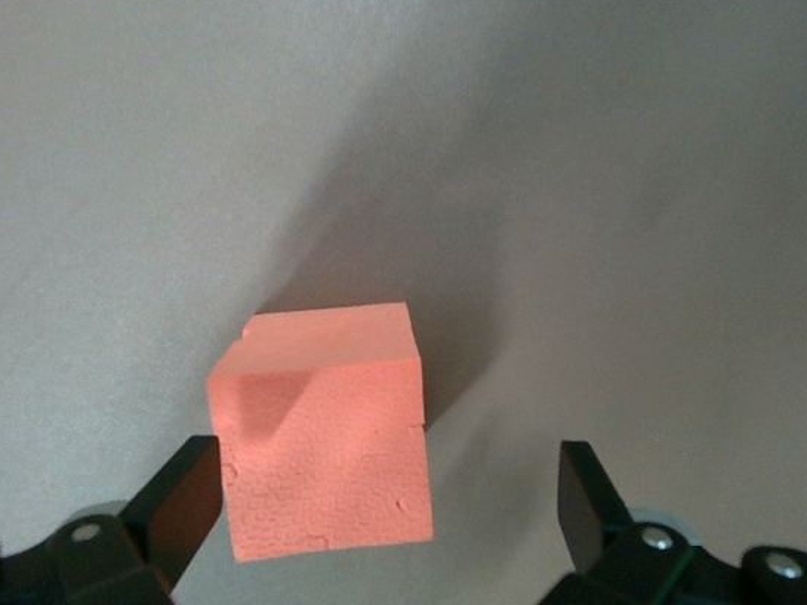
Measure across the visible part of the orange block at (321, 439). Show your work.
Actual size ≈ 7.9 cm
Opposite edges: (306, 311), (334, 549)
Size in the image = sqrt((334 - 306)^2 + (549 - 311)^2) = 240 px
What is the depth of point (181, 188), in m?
0.203
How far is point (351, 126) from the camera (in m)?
0.205
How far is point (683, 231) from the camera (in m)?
0.225
